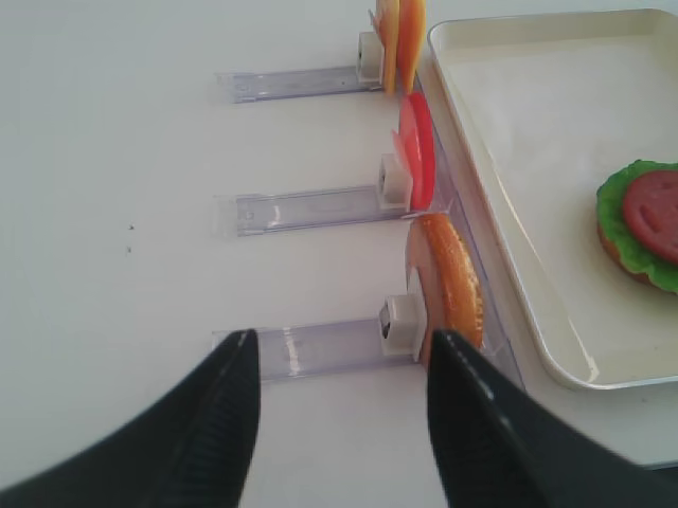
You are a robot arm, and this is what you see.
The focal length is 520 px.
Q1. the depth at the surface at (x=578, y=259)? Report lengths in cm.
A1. 36.8 centimetres

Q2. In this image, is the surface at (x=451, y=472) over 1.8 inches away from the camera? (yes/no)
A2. yes

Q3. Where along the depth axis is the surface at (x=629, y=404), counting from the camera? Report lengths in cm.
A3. 30.8 centimetres

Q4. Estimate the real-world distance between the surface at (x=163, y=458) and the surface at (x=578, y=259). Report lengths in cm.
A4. 35.6 centimetres

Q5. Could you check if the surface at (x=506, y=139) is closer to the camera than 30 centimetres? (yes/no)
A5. no

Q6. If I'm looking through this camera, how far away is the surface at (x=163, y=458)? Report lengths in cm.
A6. 6.8 centimetres

